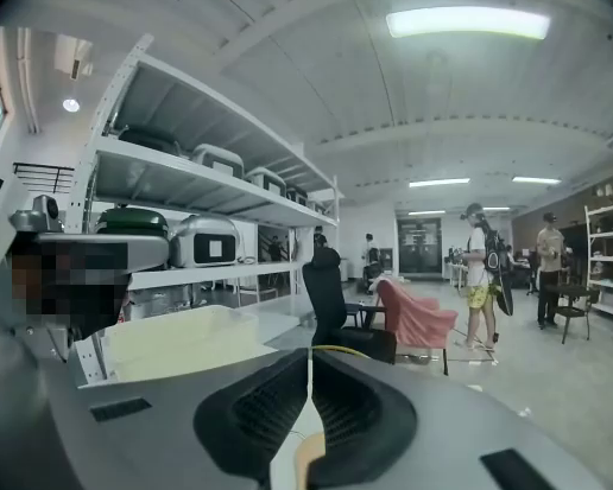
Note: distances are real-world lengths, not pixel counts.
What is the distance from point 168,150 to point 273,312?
4.204 ft

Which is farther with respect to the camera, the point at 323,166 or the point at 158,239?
the point at 323,166

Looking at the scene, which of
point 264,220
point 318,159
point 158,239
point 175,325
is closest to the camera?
point 175,325

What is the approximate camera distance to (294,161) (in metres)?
1.391

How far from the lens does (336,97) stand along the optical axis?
1755 mm

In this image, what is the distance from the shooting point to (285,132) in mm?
2394

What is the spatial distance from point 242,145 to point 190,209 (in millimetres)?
574

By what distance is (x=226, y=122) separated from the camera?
0.890 m

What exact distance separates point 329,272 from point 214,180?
40.46 inches

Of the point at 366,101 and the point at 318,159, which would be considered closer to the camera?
the point at 366,101

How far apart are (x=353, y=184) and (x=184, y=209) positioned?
3.917 metres

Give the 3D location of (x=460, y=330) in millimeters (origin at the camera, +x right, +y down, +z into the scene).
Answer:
(2144, 1154, 1839)

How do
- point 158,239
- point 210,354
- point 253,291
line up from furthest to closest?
1. point 253,291
2. point 158,239
3. point 210,354

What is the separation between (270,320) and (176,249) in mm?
773

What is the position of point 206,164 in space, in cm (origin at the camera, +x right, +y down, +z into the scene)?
(-50.3, -41.2, 81.0)

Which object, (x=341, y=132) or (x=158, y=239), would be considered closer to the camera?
(x=158, y=239)

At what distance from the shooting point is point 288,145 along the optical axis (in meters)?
1.191

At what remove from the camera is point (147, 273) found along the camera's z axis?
463 mm

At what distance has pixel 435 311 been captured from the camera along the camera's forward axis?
121.6 centimetres

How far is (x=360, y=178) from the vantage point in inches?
153.53

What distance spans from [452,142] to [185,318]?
3.683m

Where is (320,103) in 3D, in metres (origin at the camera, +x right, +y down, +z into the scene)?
(0.147, -1.691, 1.859)

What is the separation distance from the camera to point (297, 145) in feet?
7.621
